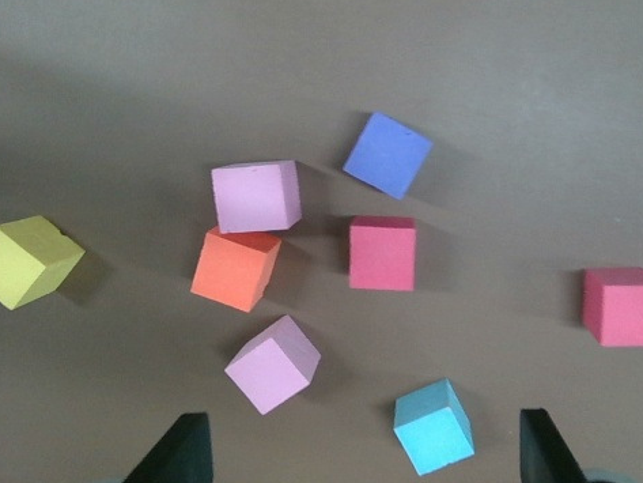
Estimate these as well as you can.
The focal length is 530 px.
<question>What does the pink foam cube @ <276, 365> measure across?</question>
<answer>Approximately 78 mm.</answer>
